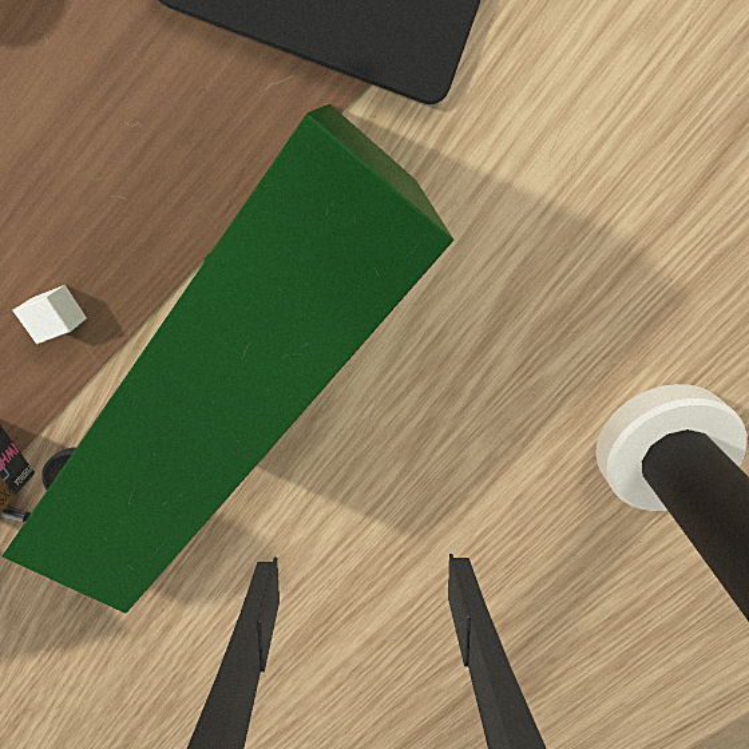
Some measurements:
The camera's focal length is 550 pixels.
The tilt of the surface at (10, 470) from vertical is 0°.
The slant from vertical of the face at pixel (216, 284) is 90°.
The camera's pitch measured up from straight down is 27°.
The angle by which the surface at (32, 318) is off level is 0°.
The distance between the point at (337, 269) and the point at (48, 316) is 21 cm.
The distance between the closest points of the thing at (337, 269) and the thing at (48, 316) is 4 cm.
